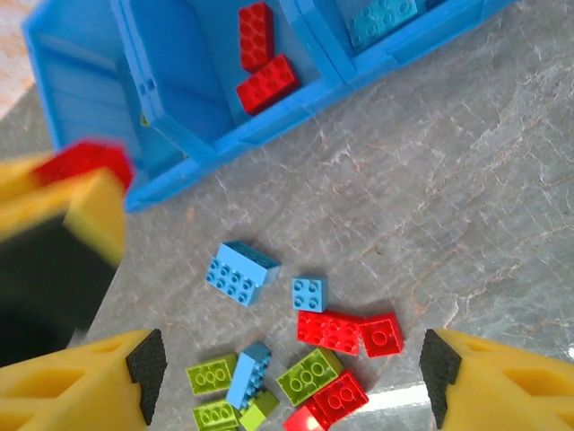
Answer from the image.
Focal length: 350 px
Operator: If I widen the canvas only on the side opposite where the light blue rectangular brick at column 242, row 258 lies relative to the gripper, do I extend the left or right edge?
A) right
B) left
Robot: A
Operator: Which of the light blue rectangular brick at column 242, row 258 or the red block at column 275, row 80 sits with a smaller gap to the image's upper border?
A) the light blue rectangular brick
B) the red block
Robot: B
